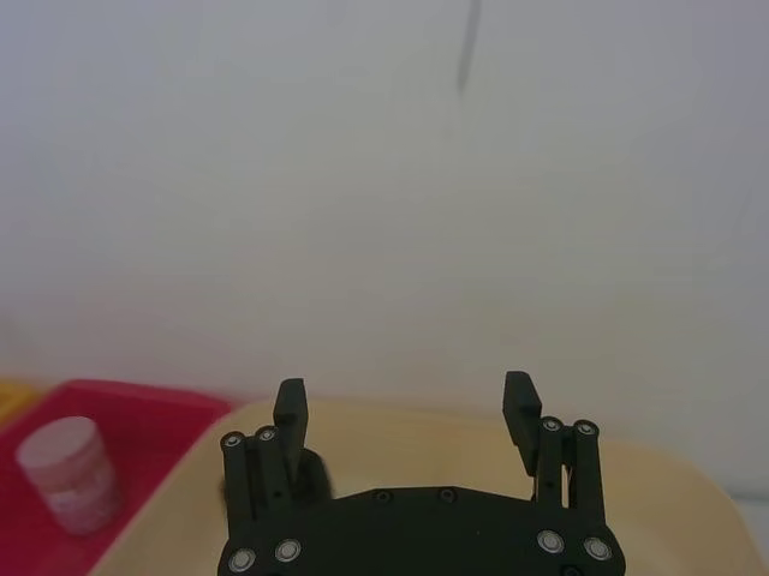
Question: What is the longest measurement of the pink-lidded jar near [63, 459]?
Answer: I'd guess 91 millimeters.

